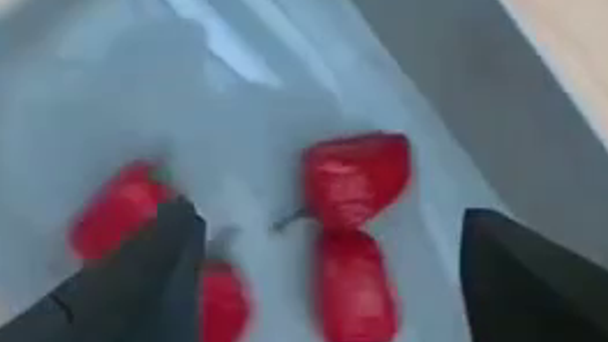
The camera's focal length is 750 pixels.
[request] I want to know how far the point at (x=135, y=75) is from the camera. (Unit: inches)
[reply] 9.1
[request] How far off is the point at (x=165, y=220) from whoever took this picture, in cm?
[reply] 9.8
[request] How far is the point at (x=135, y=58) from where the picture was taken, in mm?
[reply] 230
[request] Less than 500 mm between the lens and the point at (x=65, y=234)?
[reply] Yes.
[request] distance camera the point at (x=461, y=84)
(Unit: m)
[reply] 0.218
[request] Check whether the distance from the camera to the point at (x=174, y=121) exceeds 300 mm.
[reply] No.
